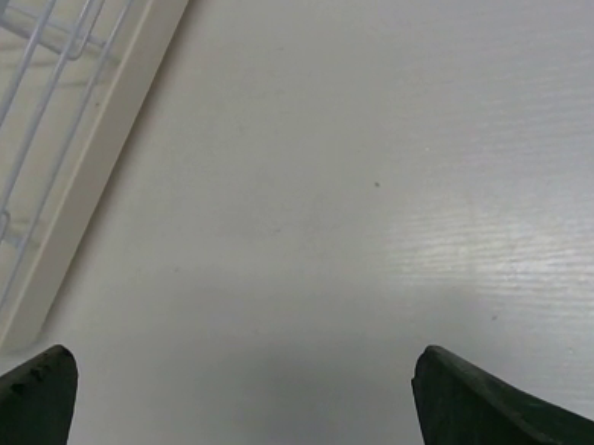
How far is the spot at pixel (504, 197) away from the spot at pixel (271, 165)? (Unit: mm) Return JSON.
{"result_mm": 113}
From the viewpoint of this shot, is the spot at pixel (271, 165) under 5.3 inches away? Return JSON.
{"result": false}
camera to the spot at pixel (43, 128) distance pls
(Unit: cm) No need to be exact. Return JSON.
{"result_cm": 28}
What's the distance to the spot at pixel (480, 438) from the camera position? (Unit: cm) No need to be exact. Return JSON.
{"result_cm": 11}
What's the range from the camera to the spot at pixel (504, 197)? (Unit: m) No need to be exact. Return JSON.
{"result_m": 0.28}
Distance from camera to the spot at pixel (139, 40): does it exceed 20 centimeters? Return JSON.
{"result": true}
